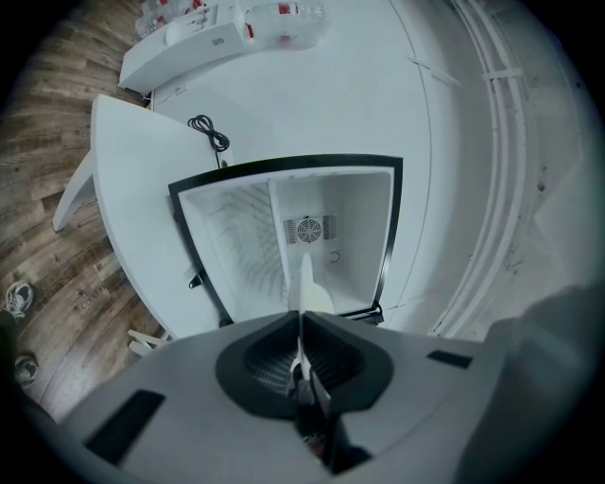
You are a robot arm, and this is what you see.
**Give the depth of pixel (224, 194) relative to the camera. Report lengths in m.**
0.384 metres

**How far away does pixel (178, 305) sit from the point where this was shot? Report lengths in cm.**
22.2 centimetres

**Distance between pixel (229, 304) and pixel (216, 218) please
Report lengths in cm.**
23.3 centimetres

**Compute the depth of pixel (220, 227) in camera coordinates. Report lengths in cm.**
35.2 centimetres

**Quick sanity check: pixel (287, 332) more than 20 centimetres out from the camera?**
no

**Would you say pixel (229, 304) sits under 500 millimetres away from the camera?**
yes

